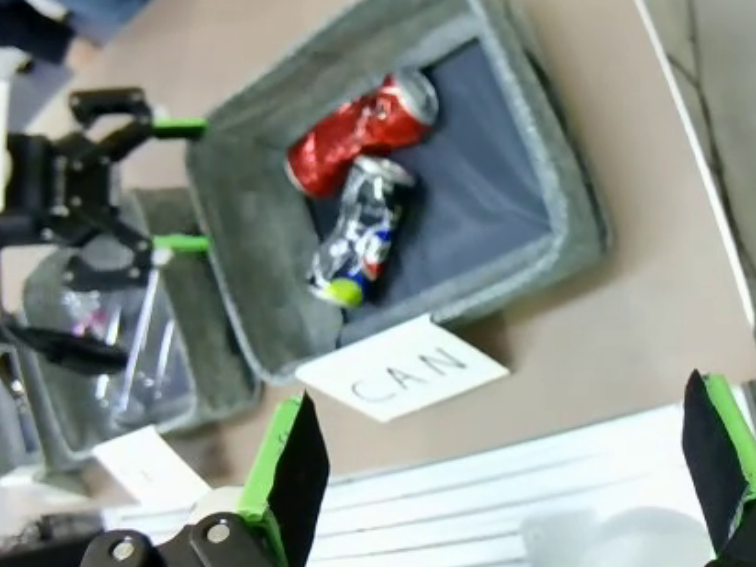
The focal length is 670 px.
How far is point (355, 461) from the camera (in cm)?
55.0
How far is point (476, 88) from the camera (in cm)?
50.6
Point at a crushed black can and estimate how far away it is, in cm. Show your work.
Pixel: (360, 230)
Opposite edges: (330, 304), (390, 162)
Size in pixels = sqrt((390 - 330)^2 + (304 - 162)^2) = 154 px
Physical size: about 11.8 cm
Depth = focal length * physical size / size in pixels = 670 * 11.8 / 154 = 51.3 cm
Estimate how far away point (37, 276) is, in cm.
65.3
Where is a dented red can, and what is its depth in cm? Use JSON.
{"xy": [360, 129], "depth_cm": 50.9}
